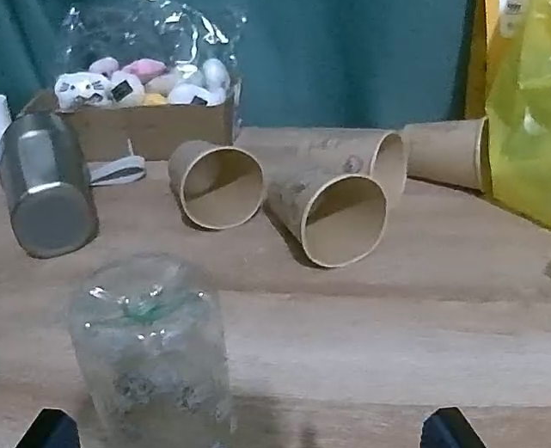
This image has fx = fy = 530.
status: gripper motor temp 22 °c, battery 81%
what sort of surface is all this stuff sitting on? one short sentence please it's all on a light wooden surface.
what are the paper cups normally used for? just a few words holding drinks
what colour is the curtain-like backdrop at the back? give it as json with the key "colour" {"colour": "teal"}
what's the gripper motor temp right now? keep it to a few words 22 °c
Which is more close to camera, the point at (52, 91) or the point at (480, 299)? point at (480, 299)
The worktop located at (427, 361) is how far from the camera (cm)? 29.5
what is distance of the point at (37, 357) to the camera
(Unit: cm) 30.9
